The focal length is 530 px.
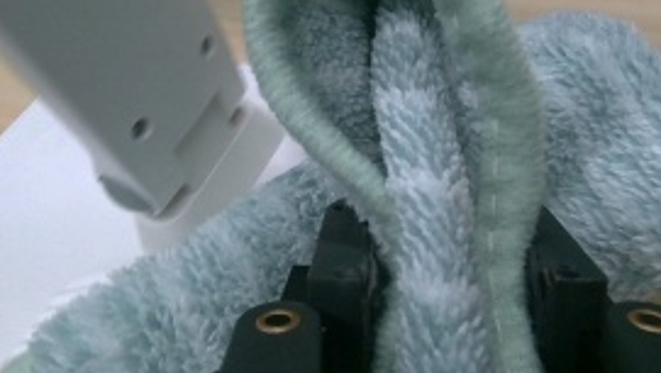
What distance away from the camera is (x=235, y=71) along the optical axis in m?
0.13

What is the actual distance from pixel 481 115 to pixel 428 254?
0.02 meters

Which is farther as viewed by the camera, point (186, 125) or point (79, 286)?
point (79, 286)

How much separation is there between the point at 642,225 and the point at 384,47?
5.0cm

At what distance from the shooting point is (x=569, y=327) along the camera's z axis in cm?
6.9

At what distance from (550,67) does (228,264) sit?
0.211 ft

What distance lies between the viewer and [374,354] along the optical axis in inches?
3.03

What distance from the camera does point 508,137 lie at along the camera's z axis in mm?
76

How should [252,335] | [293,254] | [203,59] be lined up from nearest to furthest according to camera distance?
[252,335] → [293,254] → [203,59]

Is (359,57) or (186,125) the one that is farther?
(186,125)

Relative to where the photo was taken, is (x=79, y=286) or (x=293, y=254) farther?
(x=79, y=286)

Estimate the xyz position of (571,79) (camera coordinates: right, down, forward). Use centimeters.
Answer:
(4.1, -1.8, 8.6)

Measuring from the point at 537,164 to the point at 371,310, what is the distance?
0.108 feet

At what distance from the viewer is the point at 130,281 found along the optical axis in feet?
0.30

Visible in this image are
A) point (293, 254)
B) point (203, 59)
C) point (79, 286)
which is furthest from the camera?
point (79, 286)

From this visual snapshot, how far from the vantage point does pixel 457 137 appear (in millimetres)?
79

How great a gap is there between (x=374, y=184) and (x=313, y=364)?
3.1 centimetres

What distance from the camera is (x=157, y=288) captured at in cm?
9.2

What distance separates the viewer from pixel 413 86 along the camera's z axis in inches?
3.12

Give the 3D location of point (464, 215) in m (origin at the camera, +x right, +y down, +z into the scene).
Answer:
(0.019, 0.004, 0.075)

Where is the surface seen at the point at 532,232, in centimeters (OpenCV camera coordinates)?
(3.1, 0.7, 7.8)

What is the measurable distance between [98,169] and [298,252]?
4.8cm

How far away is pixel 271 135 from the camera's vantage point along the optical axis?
145 mm
